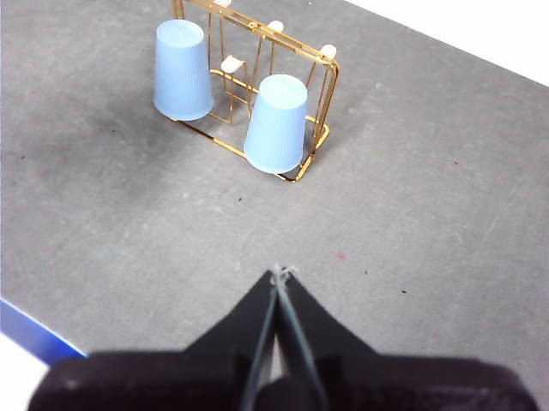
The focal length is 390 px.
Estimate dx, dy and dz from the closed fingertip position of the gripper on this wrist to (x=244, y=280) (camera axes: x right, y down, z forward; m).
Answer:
(-0.046, 0.069, 0.344)

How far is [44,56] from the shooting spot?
61.4cm

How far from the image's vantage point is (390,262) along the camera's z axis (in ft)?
1.687

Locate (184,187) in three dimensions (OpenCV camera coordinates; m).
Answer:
(-0.132, -0.022, 0.530)

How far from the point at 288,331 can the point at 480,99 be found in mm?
725

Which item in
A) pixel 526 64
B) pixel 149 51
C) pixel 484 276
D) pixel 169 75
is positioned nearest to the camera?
pixel 169 75

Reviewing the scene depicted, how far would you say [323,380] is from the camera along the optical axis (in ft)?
0.222

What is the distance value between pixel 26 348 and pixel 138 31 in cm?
52.2

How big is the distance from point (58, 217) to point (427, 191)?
0.506m

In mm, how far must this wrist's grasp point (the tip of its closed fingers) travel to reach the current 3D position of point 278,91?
341

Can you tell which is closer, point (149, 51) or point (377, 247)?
point (377, 247)

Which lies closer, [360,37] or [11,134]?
[11,134]

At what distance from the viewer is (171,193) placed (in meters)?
0.524

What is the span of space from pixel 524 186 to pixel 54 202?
0.677m

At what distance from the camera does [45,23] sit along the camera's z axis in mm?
650

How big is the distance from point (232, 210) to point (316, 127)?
190 mm

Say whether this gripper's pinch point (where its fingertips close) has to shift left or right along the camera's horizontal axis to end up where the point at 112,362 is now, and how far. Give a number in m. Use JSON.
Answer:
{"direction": "left", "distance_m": 0.024}

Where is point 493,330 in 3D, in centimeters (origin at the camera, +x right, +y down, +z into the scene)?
(26.5, 15.9, 48.5)

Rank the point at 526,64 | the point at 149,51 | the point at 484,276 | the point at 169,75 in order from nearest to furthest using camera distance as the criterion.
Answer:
the point at 169,75
the point at 484,276
the point at 149,51
the point at 526,64

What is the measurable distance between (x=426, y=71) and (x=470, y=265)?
0.375 metres

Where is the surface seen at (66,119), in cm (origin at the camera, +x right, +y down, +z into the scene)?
(-30.9, -12.2, 55.9)

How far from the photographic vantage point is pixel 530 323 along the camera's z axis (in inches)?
19.53

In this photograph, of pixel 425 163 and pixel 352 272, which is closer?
pixel 352 272

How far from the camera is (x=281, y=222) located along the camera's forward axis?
52.3 centimetres

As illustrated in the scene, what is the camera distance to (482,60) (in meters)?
0.749

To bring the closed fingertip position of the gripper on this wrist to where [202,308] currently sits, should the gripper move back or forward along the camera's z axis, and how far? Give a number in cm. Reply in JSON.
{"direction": "forward", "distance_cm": 32.1}

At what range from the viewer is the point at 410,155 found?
0.609 metres
